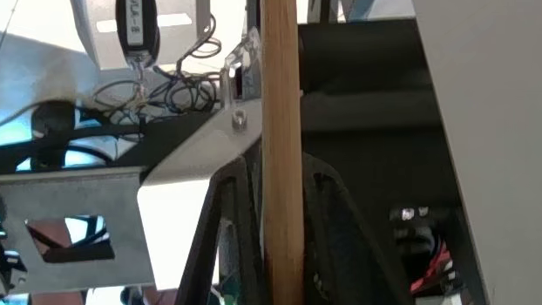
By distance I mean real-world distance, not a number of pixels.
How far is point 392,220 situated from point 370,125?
0.07 metres

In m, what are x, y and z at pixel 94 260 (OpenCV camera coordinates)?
(-0.136, 0.083, 0.417)

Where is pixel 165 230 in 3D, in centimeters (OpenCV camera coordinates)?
(-7.4, 5.4, 38.1)

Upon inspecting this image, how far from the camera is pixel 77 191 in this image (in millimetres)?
356

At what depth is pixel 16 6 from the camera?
1.01 meters

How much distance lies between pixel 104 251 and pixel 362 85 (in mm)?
226

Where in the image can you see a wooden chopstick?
(282, 146)

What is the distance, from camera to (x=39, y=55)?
1.13m

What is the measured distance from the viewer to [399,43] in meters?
0.46

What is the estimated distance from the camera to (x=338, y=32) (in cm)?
45.8

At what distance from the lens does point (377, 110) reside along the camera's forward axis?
1.278 feet

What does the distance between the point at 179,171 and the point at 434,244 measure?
230 mm

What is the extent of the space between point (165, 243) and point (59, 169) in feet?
0.30

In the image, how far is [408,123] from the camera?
1.267 ft

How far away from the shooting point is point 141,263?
0.43 m
